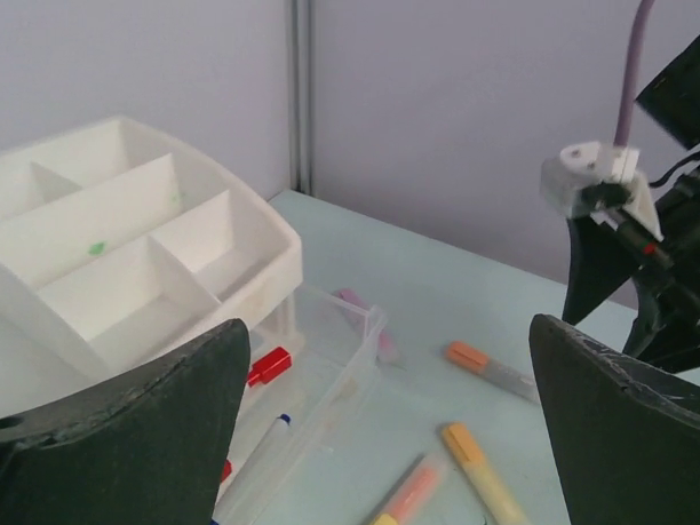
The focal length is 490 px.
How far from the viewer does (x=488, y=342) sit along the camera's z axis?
0.560 meters

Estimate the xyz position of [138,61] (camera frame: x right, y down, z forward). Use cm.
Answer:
(-20.7, -19.9, 50.2)

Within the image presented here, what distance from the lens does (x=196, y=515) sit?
0.112 m

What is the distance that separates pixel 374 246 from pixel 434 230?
0.132 m

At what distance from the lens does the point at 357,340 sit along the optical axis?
556 mm

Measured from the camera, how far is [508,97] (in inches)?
24.28

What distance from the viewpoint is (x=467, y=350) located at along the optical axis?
0.528m

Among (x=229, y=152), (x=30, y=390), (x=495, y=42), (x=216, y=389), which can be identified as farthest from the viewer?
(x=229, y=152)

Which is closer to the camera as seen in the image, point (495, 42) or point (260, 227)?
point (260, 227)

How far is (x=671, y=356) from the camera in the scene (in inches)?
12.44

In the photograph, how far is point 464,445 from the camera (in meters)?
0.438

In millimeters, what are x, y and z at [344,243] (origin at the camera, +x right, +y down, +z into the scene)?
(-6, -27, 697)

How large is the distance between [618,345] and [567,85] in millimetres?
320

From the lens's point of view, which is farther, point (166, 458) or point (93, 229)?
point (93, 229)

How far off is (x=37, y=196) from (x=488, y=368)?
0.423 m

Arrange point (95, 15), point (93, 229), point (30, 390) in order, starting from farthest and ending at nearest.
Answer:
point (95, 15) → point (93, 229) → point (30, 390)

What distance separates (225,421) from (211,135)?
0.552 metres

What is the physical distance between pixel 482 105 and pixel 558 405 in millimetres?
587

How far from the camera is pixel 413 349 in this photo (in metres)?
0.548

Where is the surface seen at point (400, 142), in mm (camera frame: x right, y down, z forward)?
(77, -178, 726)

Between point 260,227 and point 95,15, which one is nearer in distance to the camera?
point 260,227

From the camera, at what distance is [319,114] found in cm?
77.1
